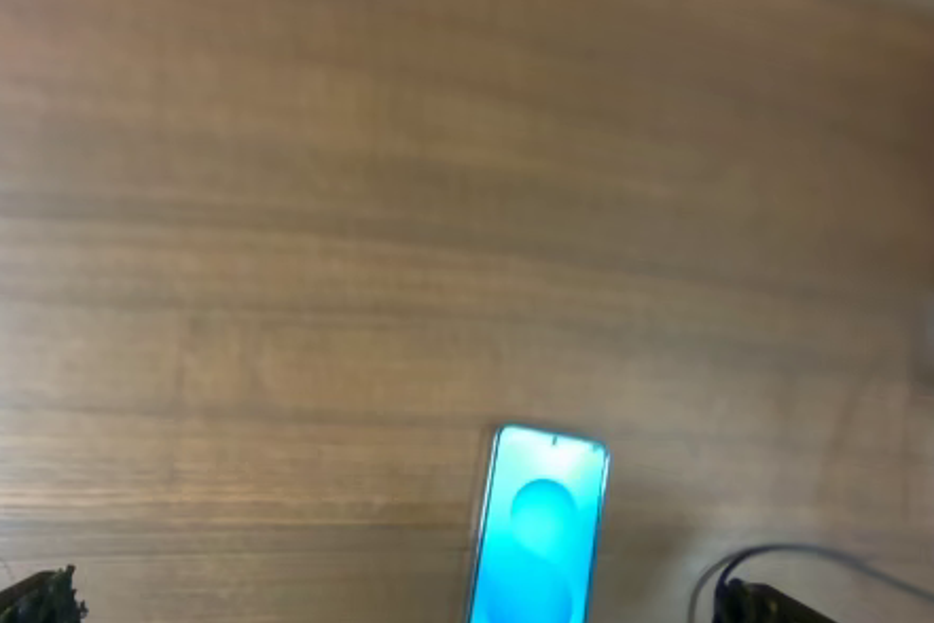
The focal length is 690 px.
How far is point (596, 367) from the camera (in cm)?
41.4
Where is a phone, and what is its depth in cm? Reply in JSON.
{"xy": [549, 465], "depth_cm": 38.8}
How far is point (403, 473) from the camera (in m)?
0.373
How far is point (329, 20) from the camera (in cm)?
39.2
